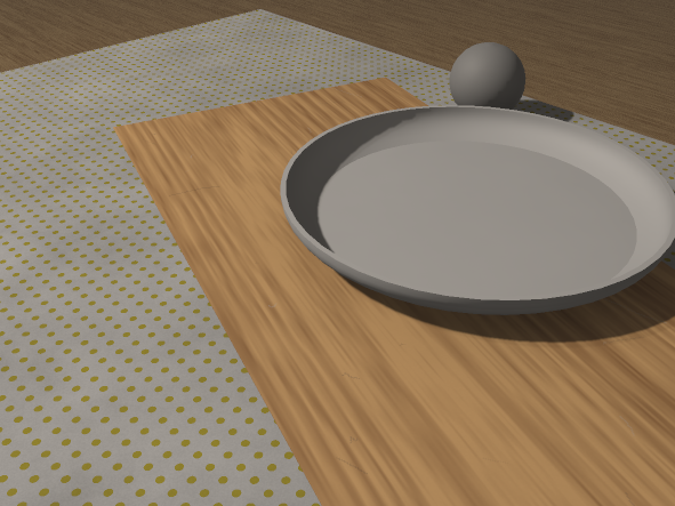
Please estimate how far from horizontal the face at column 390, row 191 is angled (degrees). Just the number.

0

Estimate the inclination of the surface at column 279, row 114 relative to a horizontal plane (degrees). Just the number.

0

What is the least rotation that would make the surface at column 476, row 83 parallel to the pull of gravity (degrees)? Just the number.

15

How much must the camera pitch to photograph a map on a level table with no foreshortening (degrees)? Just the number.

56

